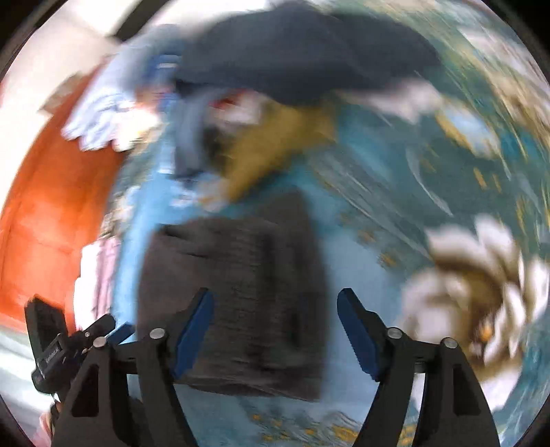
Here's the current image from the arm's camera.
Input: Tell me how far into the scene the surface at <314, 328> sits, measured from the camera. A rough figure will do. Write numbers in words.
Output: one hundred seventy millimetres
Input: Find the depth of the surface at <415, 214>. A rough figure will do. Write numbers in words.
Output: one hundred fifty-nine millimetres
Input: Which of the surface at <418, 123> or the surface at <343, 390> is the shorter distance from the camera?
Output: the surface at <343, 390>
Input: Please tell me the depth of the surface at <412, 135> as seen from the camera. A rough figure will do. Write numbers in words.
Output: one hundred seventy-five millimetres
